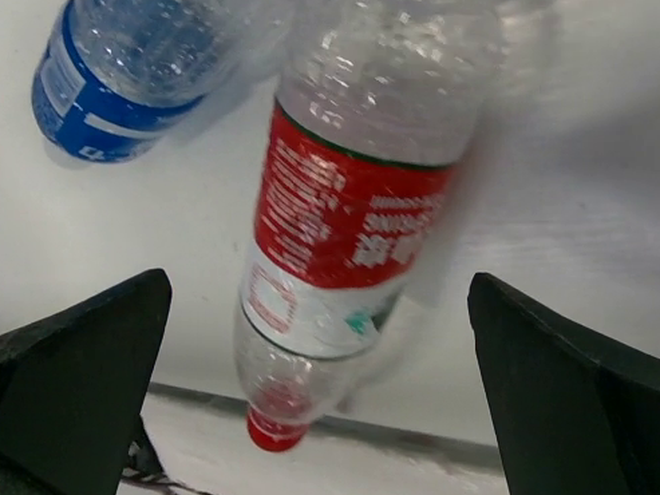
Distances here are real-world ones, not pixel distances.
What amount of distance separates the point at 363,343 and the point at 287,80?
0.323 ft

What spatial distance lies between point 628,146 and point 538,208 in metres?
0.04

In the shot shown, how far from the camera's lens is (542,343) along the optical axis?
0.10m

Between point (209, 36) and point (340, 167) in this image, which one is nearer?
point (340, 167)

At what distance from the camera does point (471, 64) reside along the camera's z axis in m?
0.14

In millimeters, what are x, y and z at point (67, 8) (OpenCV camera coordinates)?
(-100, -91, 194)

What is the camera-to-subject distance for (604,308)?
18.0 cm

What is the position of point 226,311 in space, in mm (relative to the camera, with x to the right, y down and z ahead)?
(-62, 38, 319)

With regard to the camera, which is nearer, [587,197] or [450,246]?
[587,197]

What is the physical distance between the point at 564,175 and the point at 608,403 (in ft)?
0.37

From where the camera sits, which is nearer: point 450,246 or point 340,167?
point 340,167

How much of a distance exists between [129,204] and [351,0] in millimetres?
241

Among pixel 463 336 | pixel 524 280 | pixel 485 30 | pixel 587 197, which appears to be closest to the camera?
pixel 485 30

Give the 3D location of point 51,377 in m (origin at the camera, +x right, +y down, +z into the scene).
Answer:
(-0.048, 0.023, 0.093)

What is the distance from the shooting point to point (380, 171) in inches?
5.69

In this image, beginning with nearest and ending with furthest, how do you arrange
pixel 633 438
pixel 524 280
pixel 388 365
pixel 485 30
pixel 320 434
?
1. pixel 633 438
2. pixel 485 30
3. pixel 524 280
4. pixel 388 365
5. pixel 320 434

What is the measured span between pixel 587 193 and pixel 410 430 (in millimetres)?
154

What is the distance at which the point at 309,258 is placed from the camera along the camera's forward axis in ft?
0.55

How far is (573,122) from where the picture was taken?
6.31 inches

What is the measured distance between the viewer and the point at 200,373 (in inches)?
14.74

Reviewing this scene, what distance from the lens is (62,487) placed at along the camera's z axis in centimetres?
9.7

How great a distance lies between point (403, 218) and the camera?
15.8 centimetres

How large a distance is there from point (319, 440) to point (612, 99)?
0.24 metres
